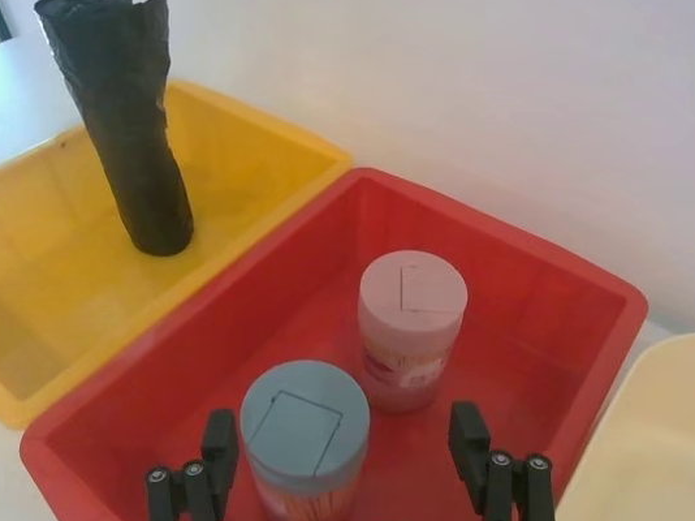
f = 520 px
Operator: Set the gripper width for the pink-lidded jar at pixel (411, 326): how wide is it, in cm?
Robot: Roughly 4.4 cm.
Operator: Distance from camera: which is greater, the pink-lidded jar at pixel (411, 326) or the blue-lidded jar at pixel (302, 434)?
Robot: The pink-lidded jar is deeper.
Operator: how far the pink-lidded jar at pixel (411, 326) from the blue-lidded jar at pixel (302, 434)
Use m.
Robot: Around 0.070 m.
